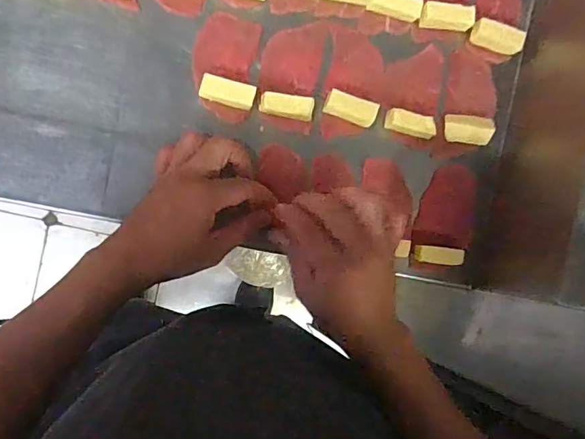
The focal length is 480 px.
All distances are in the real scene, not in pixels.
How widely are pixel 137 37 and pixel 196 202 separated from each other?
174 mm

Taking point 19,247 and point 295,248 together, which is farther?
point 19,247

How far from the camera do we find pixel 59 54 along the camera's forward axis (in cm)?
43.0

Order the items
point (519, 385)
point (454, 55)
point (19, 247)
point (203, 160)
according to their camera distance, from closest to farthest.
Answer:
point (203, 160) < point (519, 385) < point (454, 55) < point (19, 247)

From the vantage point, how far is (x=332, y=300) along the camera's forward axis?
1.273ft

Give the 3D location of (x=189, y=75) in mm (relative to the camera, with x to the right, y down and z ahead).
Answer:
(-94, -126, 450)

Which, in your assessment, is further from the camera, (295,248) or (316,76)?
(316,76)

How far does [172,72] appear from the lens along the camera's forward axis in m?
0.447

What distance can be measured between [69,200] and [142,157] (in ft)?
0.245

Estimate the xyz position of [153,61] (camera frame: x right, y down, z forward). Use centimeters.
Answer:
(-12.5, -13.7, 44.5)

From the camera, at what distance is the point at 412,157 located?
49.0 centimetres

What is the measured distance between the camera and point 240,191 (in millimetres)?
405

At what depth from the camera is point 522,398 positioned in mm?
439

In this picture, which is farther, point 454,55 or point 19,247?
point 19,247

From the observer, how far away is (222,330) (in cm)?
42.1

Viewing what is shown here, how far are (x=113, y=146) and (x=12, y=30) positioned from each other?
0.125 metres

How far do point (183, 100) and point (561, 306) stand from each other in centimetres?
37.3

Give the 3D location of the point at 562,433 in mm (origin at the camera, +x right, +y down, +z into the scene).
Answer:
(226, 182, 401)

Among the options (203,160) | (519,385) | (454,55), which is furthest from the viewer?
(454,55)

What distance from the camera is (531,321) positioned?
43.9 centimetres

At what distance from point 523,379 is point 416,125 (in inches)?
10.08

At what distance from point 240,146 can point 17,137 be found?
19.2 centimetres

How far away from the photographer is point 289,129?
472mm
